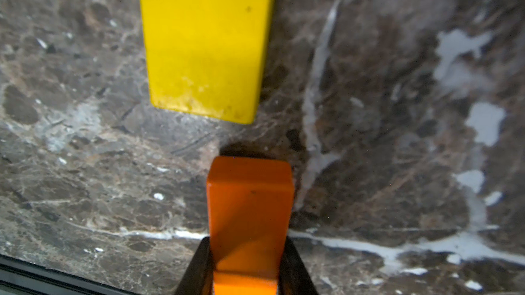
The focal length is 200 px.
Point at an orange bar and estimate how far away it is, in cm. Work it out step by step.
Pixel: (250, 185)
Opposite edges: (209, 229), (287, 229)
Size in the image = 287 - 209 = 78 px
Actual size: about 2.8 cm
Distance from the camera = focal length * actual size / size in the image = 200 * 2.8 / 78 = 7.2 cm
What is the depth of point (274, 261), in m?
0.078
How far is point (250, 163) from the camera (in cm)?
7.2
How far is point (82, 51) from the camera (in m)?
0.070
